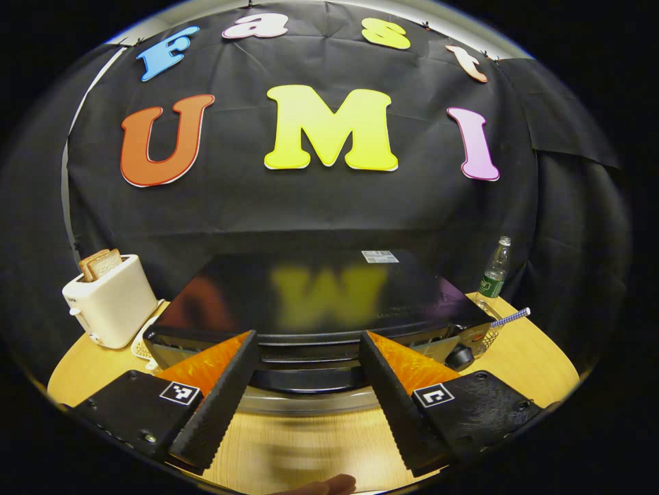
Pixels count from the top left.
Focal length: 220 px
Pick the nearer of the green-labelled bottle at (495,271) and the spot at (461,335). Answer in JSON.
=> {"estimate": "spot at (461,335)"}
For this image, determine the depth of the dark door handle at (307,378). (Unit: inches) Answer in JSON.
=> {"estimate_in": 5.7}
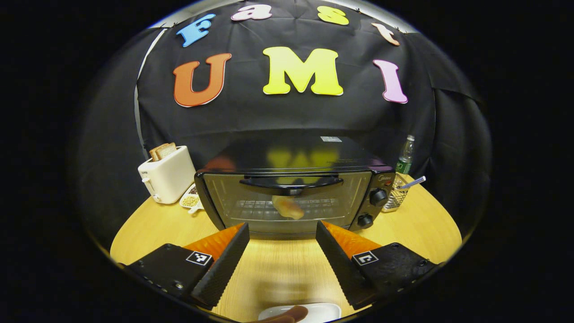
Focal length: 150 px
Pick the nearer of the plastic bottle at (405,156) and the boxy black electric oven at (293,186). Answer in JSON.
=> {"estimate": "boxy black electric oven"}
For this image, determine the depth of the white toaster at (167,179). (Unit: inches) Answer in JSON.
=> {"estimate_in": 12.5}
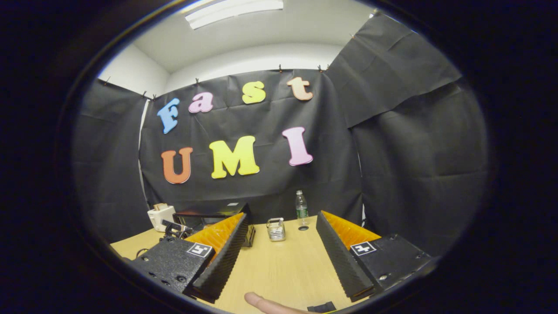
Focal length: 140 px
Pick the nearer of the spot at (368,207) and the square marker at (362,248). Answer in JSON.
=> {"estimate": "square marker at (362,248)"}
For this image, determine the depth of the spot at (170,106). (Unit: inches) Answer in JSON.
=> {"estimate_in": 37.6}
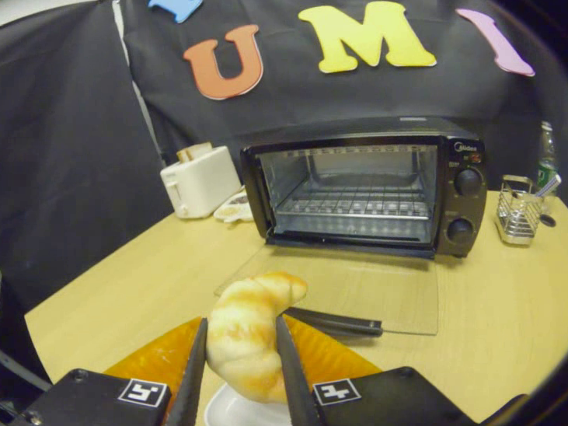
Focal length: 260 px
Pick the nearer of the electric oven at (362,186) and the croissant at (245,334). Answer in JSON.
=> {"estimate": "croissant"}
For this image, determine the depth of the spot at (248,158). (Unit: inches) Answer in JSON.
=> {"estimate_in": 14.0}
